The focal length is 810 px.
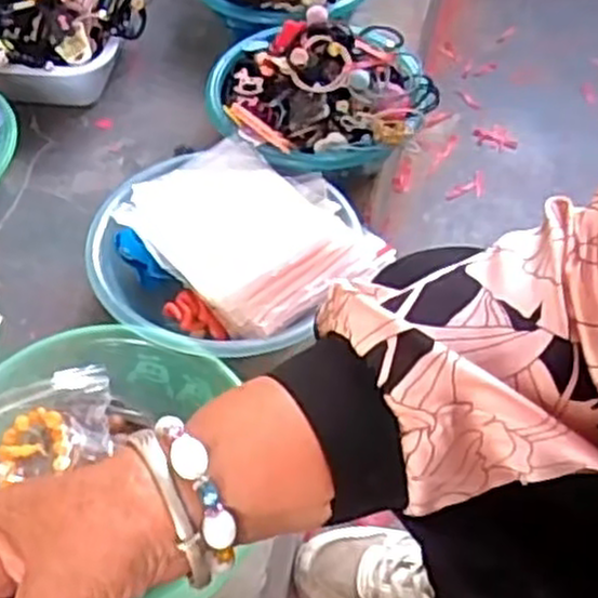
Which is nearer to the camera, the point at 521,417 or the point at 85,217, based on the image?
the point at 521,417

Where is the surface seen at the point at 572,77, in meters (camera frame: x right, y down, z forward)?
(0.420, -0.344, 1.275)

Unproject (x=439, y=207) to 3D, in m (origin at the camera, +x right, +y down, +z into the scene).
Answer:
(0.185, -0.124, 1.094)

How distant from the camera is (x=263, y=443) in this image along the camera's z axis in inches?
12.33

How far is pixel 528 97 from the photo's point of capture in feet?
4.075

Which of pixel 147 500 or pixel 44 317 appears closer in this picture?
pixel 147 500

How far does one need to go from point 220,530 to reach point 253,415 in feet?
0.146

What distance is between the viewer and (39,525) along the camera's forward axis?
0.949 ft

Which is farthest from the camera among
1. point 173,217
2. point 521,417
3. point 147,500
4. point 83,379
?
point 173,217

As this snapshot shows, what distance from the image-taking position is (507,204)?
3.682 feet

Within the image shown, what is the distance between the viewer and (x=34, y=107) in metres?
0.932

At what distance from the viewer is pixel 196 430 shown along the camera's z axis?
0.312 metres

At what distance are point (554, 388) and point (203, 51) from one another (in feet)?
2.521

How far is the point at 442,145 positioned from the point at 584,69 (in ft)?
0.976

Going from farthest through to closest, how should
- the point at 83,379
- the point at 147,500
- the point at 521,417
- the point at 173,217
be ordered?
the point at 173,217, the point at 83,379, the point at 521,417, the point at 147,500

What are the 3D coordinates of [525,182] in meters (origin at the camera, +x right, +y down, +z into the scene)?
(0.309, -0.163, 1.141)

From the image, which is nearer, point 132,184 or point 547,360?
point 547,360

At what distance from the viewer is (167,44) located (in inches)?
39.13

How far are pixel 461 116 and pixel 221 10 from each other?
43.4cm

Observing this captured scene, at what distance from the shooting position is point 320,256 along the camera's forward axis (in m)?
0.678

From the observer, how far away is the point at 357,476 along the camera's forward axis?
1.144ft

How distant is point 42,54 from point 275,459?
2.324 ft

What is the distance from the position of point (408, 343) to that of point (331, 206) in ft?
1.414
